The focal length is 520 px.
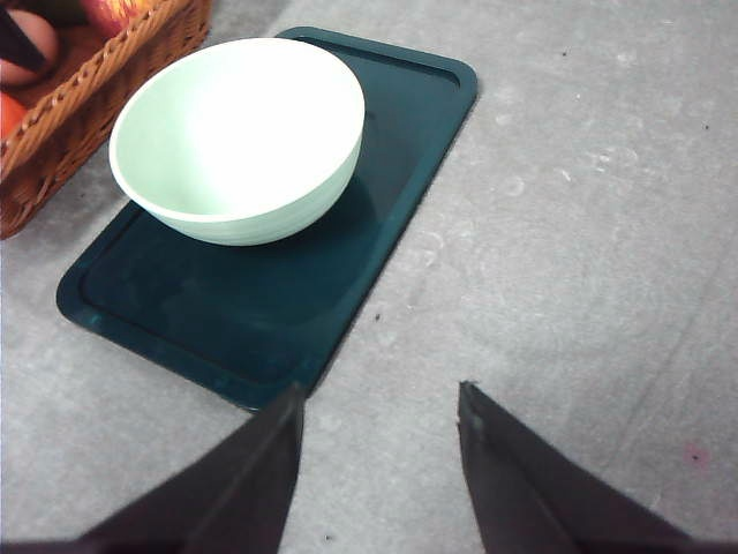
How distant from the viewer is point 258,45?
0.304 metres

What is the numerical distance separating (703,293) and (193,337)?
0.873ft

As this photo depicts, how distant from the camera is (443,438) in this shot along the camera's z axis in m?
0.244

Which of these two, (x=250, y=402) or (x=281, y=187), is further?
(x=281, y=187)

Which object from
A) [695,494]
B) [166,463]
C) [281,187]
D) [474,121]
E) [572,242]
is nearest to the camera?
[695,494]

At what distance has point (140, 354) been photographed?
27.1 centimetres

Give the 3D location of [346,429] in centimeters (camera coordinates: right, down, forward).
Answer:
(-1.5, 7.4, 24.9)

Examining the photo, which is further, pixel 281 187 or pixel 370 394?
pixel 281 187

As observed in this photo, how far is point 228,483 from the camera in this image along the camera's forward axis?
0.266ft

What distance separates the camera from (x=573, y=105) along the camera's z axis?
0.345 m

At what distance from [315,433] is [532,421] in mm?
102

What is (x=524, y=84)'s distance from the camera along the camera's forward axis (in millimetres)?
358

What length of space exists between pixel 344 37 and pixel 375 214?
16.4 cm

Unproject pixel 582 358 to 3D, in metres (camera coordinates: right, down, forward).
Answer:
(0.100, 0.041, 0.257)

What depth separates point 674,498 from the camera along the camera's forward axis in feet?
0.733

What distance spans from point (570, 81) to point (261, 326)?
262mm

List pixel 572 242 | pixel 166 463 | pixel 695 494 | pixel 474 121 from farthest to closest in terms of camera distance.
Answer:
pixel 474 121 → pixel 572 242 → pixel 166 463 → pixel 695 494

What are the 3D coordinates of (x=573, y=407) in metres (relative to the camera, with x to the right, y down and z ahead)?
(0.091, 0.062, 0.246)

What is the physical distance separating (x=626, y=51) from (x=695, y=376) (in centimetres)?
23.8

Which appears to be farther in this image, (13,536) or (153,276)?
(153,276)

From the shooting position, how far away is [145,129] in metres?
0.286

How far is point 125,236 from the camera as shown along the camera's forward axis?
315 mm

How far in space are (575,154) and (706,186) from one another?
74mm
